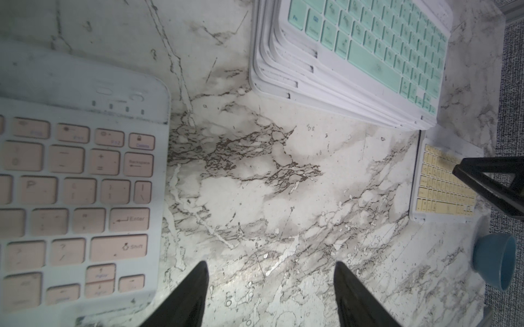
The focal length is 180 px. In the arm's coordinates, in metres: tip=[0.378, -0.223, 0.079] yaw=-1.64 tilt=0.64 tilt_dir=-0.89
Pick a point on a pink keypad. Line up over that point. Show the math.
Pink keypad: at (76, 192)
Spot straight below the gripper: (228, 226)
Gap right in the image ~ -0.092 m
Gap up in the image ~ 0.036 m
Image right, in the arm's axes = (cos(yaw), sin(yaw)) = (cos(-1.64), sin(-1.64)) = (-0.069, -0.998)
Image up, in the arm's axes = (-sin(yaw), cos(yaw)) = (0.998, -0.069)
Move = gap right * image right + gap up * image up = -0.092 * (-0.069, -0.998) + 0.036 * (0.998, -0.069) = (0.042, 0.089) m
New position = tip + move = (0.378, -0.223) + (0.042, 0.089) = (0.420, -0.134) m
Distance to move = sqrt(0.042**2 + 0.089**2) = 0.098 m
Lined up before moving (within 0.02 m)? 0.098 >= 0.02, so no
